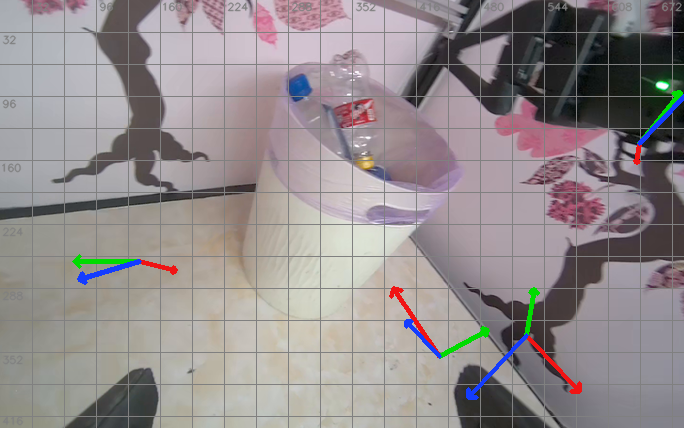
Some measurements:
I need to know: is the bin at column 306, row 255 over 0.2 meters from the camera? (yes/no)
Yes
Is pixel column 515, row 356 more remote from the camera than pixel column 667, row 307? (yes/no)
Yes
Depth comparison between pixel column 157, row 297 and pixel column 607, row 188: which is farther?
Pixel column 607, row 188
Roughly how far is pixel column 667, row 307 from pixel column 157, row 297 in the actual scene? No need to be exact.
About 0.80 meters
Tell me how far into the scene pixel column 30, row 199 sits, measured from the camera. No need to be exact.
About 0.45 meters
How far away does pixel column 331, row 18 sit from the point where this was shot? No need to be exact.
About 0.57 meters
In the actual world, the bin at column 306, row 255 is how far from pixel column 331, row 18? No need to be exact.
About 0.41 meters
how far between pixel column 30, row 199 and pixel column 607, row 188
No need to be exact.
About 0.97 meters
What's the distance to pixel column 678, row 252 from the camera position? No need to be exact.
About 0.57 meters
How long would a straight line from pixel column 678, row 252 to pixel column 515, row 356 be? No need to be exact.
About 0.34 meters
